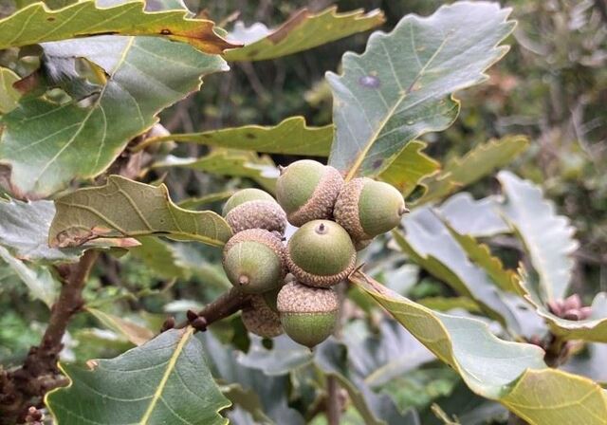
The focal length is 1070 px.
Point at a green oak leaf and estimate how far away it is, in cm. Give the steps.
Location: (263, 138)
Opposite edges: (137, 147), (331, 138)
Size in the image = sqrt((331 - 137)**2 + (147 - 138)**2) = 194 px
True size ~ 5.5 cm
Depth = focal length * true size / size in the image = 1070 * 5.5 / 194 = 30.3 cm
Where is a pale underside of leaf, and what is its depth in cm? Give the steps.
Location: (130, 215)
Opposite edges: (56, 213), (227, 223)
Size in the image = sqrt((227 - 56)**2 + (223 - 213)**2) = 171 px
True size ~ 4.0 cm
Depth = focal length * true size / size in the image = 1070 * 4.0 / 171 = 25.0 cm
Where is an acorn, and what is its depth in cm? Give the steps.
Location: (321, 253)
Opposite edges: (286, 257), (355, 250)
Size in the image = sqrt((355 - 286)**2 + (257 - 250)**2) = 69 px
True size ~ 1.6 cm
Depth = focal length * true size / size in the image = 1070 * 1.6 / 69 = 24.8 cm
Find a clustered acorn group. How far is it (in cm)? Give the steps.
Location: (306, 250)
Opposite edges: (246, 326), (354, 178)
Size in the image = sqrt((354 - 246)**2 + (326 - 178)**2) = 183 px
True size ~ 4.3 cm
Depth = focal length * true size / size in the image = 1070 * 4.3 / 183 = 25.1 cm
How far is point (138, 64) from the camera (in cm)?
27.2
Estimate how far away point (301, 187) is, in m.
0.255
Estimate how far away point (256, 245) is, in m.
0.250
